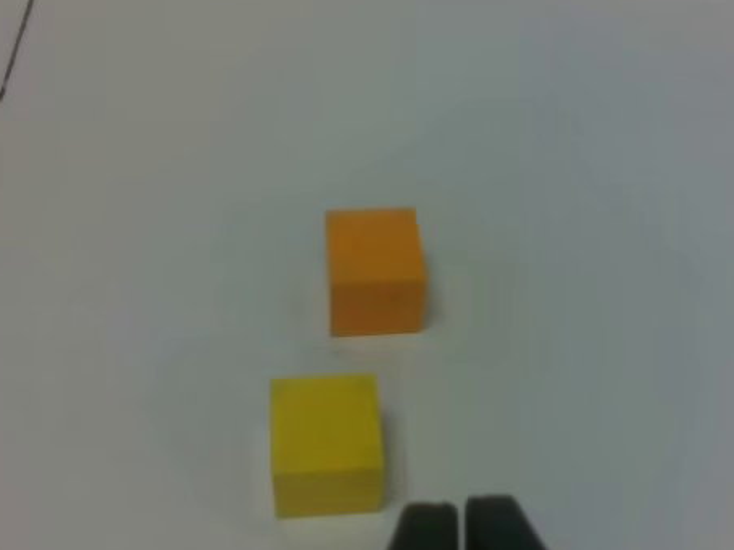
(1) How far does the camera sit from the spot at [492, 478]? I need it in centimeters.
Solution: Approximately 39.4 centimeters.
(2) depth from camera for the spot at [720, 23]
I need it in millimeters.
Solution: Approximately 604 millimeters.
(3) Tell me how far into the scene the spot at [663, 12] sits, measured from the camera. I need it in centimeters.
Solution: Approximately 60.8 centimeters.
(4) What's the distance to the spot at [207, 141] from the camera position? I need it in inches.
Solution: Approximately 20.2 inches.
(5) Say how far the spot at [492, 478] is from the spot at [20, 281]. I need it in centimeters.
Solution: Approximately 22.5 centimeters.
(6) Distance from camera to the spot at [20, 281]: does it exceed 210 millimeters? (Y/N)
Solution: Y.
